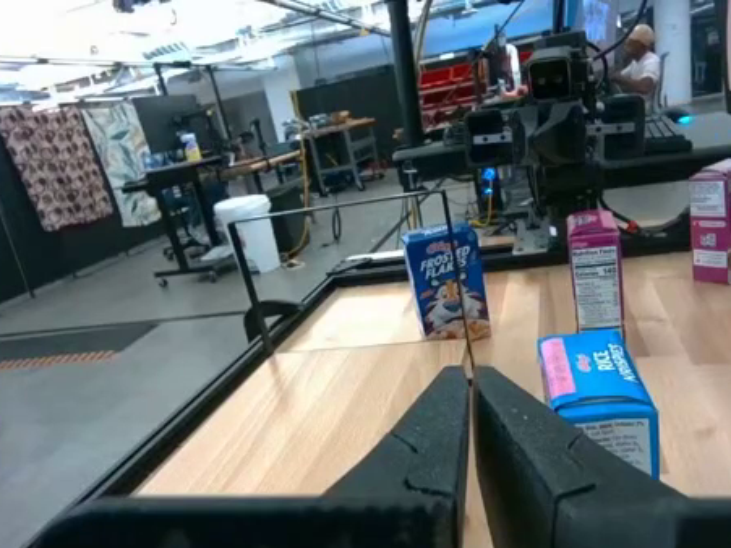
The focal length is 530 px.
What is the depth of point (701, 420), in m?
0.373
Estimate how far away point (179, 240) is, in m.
4.669
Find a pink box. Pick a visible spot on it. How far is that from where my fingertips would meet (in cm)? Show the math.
Where the fingertips would meet: at (469, 388), depth ≈ 11.0 cm
Pink box: at (725, 185), depth ≈ 54.0 cm
Forward = object depth - fingertip depth = 54.0 - 11.0 = 43.0 cm
Right of the fingertips ≈ 30.5 cm
Down from the fingertips ≈ -13.4 cm
Straight-line distance = √(forward² + right² + down²) = √(43.0² + 30.5² + (-13.4)²) = 54.4 cm
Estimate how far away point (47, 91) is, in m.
5.107
